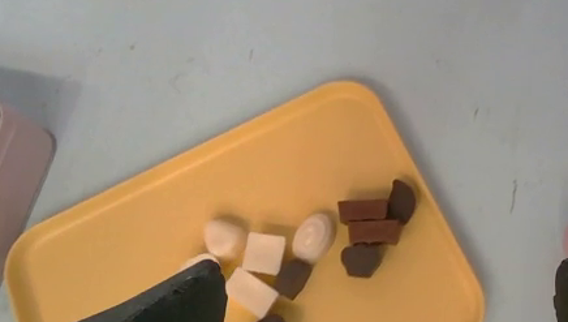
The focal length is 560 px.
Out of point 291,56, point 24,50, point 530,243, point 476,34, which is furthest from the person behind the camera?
point 24,50

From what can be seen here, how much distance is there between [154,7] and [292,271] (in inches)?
10.70

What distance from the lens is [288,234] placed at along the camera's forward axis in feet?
1.370

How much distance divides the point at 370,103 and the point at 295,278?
14.6cm

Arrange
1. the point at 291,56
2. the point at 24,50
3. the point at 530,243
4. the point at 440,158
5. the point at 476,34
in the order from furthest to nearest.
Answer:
the point at 24,50, the point at 291,56, the point at 476,34, the point at 440,158, the point at 530,243

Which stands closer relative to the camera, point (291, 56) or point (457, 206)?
point (457, 206)

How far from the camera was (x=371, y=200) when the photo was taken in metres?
0.390

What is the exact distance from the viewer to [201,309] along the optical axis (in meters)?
0.135

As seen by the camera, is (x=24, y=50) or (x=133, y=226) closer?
(x=133, y=226)

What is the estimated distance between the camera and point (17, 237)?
0.473m

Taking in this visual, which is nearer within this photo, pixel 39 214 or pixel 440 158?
pixel 440 158

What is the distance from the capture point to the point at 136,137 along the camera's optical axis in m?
0.481

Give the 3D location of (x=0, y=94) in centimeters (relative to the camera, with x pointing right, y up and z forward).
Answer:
(-23.4, 5.4, 52.8)

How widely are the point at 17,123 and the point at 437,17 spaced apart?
32.9 centimetres

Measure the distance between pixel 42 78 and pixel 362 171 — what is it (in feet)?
0.949

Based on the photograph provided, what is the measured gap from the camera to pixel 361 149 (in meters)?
0.426

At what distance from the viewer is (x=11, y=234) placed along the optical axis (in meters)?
0.467

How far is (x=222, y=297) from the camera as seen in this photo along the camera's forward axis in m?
0.155

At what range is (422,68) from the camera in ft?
1.444

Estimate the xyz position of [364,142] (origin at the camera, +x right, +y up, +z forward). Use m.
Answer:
(0.062, 0.014, 0.428)

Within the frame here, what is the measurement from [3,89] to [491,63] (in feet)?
1.343

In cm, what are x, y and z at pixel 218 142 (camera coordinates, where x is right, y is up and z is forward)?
(-4.8, 1.3, 45.1)

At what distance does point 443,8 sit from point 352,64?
3.50 inches
